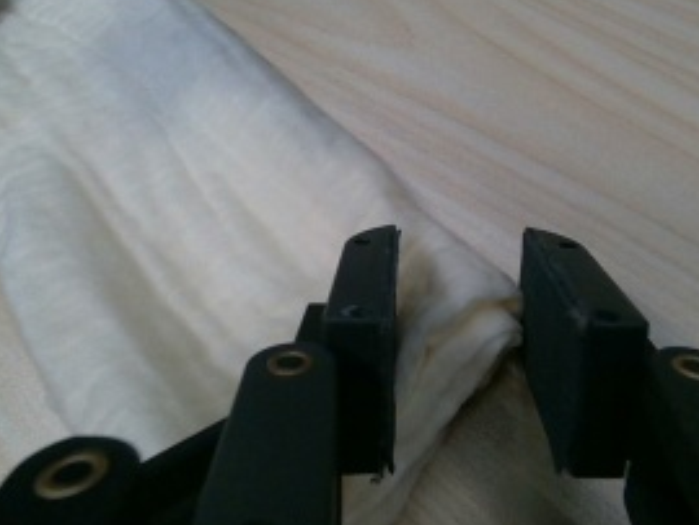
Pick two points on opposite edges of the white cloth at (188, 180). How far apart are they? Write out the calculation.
Physical size: about 8.2 cm
Edge pixels: (34, 358), (280, 75)
Size in pixels = sqrt((280 - 34)^2 + (358 - 75)^2) = 375 px
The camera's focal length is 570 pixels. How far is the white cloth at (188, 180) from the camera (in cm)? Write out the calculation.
Depth = focal length * physical size / size in pixels = 570 * 8.2 / 375 = 12.5 cm
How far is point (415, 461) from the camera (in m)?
0.092
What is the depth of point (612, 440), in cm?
7.2
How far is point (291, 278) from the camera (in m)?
0.102
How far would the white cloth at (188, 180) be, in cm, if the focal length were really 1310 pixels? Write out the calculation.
Depth = focal length * physical size / size in pixels = 1310 * 8.2 / 375 = 28.6 cm
